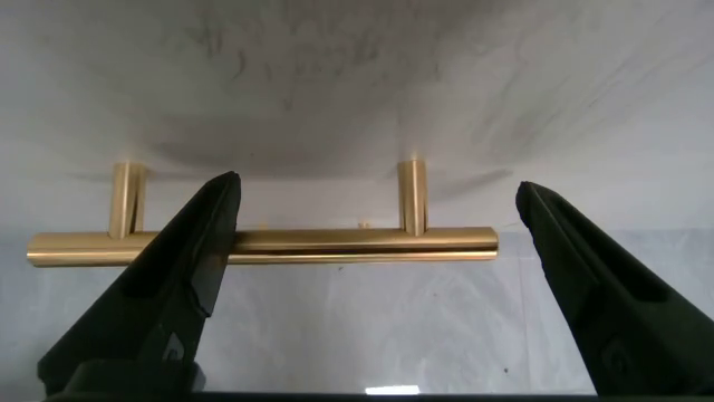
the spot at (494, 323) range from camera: 0.52 m.
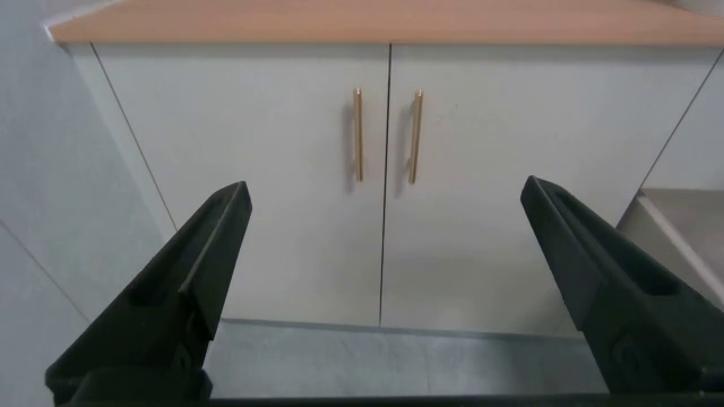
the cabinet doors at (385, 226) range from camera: 0.66 m.
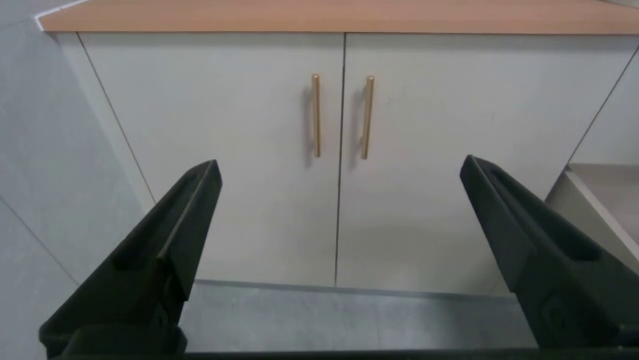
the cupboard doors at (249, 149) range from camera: 0.59 m.
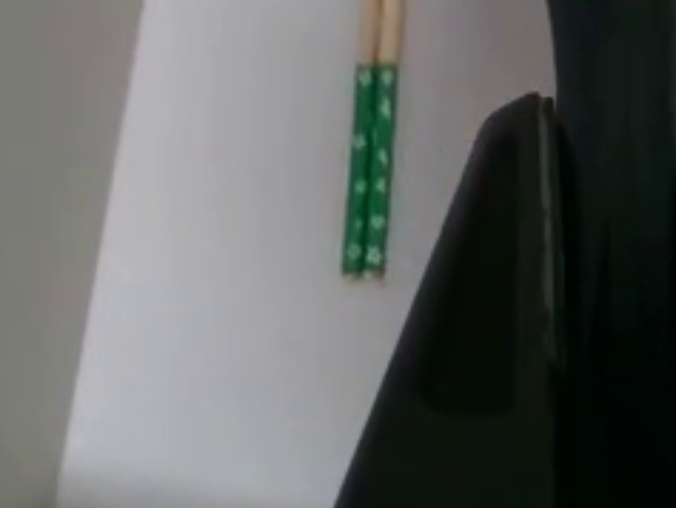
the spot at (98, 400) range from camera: 0.37 m.
